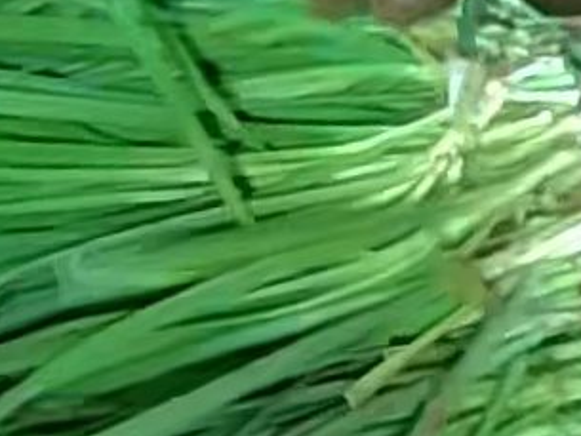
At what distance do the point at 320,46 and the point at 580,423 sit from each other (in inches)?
6.54

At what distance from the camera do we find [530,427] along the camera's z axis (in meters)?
0.453

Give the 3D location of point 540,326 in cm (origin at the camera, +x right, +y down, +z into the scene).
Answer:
(9.2, 4.0, 47.1)

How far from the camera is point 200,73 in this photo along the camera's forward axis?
46.8cm

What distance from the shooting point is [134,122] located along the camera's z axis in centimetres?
46.4

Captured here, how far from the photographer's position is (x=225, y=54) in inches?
18.81

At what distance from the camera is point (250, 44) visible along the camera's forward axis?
477 millimetres

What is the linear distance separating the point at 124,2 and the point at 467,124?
152mm

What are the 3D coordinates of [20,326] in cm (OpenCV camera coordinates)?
(-9.2, 3.7, 44.0)

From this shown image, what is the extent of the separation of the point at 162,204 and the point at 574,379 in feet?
0.518

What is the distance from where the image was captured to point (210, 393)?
0.438 metres

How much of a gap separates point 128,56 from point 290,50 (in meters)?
0.061

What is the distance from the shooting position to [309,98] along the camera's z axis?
1.554 feet

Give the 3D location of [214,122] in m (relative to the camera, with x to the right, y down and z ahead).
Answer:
(-0.027, -0.034, 0.449)

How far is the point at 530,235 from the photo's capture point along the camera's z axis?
0.428 m

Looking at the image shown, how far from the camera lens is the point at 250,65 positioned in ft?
1.564
